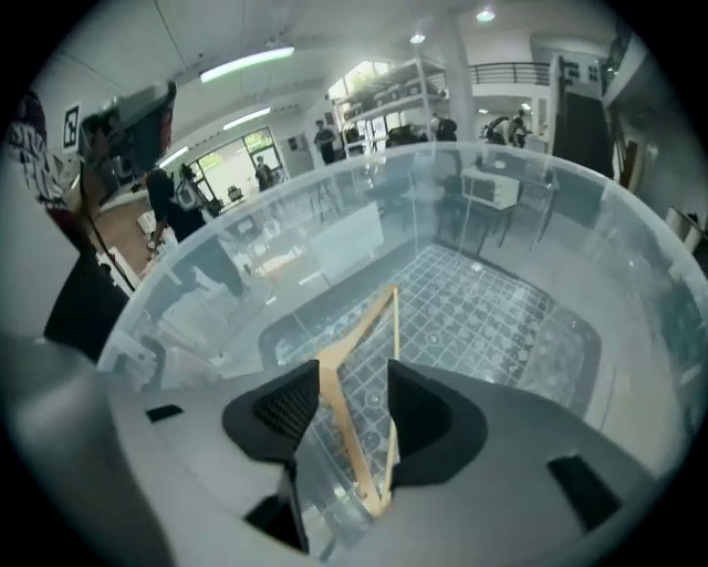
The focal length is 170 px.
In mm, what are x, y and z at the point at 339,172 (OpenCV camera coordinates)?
(-25, -182, 250)

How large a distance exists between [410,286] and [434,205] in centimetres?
24.5

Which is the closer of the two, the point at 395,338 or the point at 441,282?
the point at 395,338

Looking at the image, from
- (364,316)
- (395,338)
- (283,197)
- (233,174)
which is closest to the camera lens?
(283,197)

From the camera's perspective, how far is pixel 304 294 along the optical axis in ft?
1.04

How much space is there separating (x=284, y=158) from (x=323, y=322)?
19.719 ft

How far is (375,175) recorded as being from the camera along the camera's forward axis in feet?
0.95

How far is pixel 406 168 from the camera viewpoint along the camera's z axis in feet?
1.05

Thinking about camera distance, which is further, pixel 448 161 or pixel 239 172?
pixel 239 172

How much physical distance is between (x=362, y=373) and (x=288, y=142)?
6341 millimetres

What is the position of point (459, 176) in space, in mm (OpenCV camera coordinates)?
(260, -257, 332)

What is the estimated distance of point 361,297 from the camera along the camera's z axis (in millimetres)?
417

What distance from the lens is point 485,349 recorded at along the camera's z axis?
26.0cm

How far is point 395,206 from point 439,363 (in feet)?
1.11

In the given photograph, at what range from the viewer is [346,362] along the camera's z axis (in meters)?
0.31

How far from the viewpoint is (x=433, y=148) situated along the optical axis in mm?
332

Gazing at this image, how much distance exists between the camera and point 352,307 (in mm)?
406
